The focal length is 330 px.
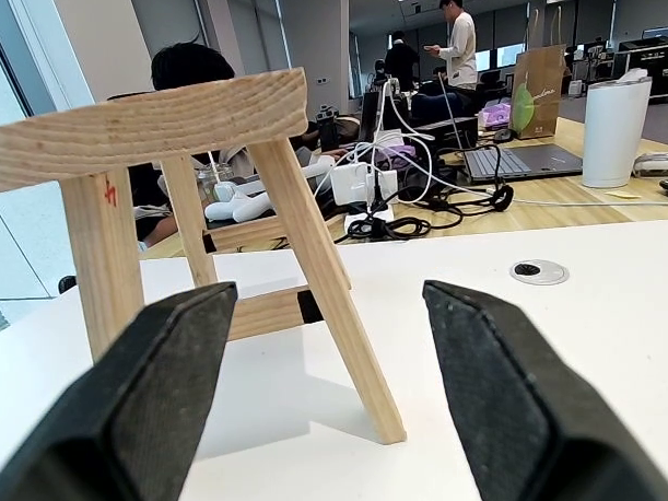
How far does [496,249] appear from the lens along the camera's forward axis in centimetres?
44.8

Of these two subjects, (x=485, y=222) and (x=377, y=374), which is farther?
(x=485, y=222)

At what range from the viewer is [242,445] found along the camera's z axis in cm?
23.6

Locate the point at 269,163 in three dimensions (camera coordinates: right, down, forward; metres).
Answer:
(-0.032, -0.043, 0.167)

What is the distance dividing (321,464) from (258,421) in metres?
0.065

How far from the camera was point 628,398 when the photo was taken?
222 mm

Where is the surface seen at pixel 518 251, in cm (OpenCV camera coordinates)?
(24.0, 0.1, 43.5)

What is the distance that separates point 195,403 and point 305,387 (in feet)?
0.716

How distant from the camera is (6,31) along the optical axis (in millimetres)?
1326

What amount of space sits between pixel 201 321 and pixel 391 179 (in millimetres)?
599

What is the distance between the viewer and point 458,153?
111.6 centimetres

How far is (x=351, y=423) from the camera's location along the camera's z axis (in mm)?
238

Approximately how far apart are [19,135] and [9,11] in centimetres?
186.1

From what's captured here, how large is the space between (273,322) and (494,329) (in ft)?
0.525

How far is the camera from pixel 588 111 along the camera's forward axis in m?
0.600

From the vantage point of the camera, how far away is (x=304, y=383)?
281mm

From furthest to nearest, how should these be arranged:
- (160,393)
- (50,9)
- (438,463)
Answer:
(50,9) → (438,463) → (160,393)

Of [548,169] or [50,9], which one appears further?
[50,9]

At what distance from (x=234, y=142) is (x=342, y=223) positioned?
529 millimetres

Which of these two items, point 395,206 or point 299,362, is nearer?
point 299,362

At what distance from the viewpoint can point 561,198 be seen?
60.3cm

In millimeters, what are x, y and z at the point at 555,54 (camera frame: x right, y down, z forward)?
(684, -604, 1065)

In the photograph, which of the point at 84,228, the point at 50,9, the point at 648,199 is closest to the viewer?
the point at 84,228
